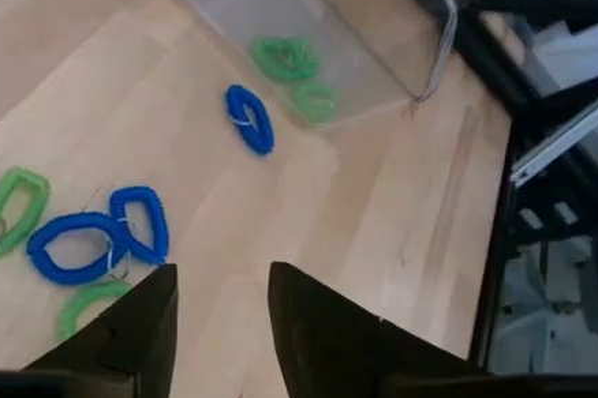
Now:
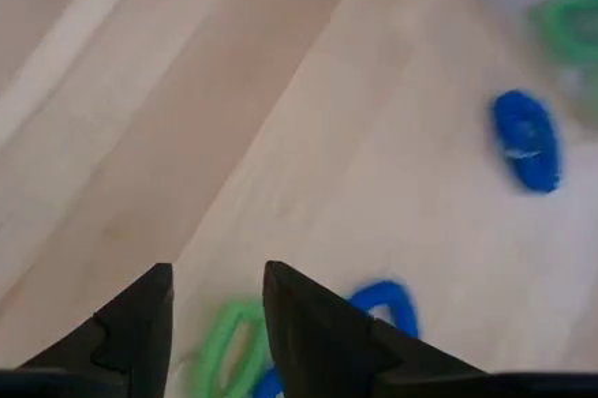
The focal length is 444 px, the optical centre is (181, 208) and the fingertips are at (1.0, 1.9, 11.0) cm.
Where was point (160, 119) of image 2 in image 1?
out of view
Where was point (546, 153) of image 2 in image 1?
[260, 126]
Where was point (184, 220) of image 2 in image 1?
out of view
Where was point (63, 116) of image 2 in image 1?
out of view
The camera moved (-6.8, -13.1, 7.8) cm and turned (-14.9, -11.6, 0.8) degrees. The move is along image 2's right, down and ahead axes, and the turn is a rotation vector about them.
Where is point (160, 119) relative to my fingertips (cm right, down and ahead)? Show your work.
In image 1: out of view, so can't triangulate
Depth ≈ 18.7 cm
Right of the camera = (x - centre x) × depth / focal length = (160 - 181) × 18.7 / 444 = -0.9 cm
Down from the camera = (y - centre y) × depth / focal length = (119 - 208) × 18.7 / 444 = -3.7 cm
Offset = (right, down, depth) - fingertips = (-0.9, -3.7, 18.7) - (1.0, 1.9, 11.0) = (-1.9, -5.6, 7.7) cm
Would the fingertips close on that exact spot? no
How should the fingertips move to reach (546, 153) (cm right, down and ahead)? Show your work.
In image 1: (260, 126)
Lens distortion: small
Without the rotation = (260, 126) rotated by (14.9, 11.6, -0.8) degrees = (368, -15)
Parallax in x = 368 - 546 = -178 px
Pixels from centre = 368 - 181 = 187 px
Depth = (focal length × move right - pixels from centre × move ahead) / parallax = (444 × (-6.8) - 187 × 7.8) / (-178) = (-3019.2 - 1458.6) / (-178) = -4477.8 / (-178) = 25.2 cm
Right of the camera ≈ 21.1 cm
Down from the camera ≈ -3.2 cm
Offset = (right, down, depth) - fingertips = (21.1, -3.2, 25.2) - (1.0, 1.9, 11.0) = (20.1, -5.1, 14.2) cm
Would the fingertips close on that exact spot? no
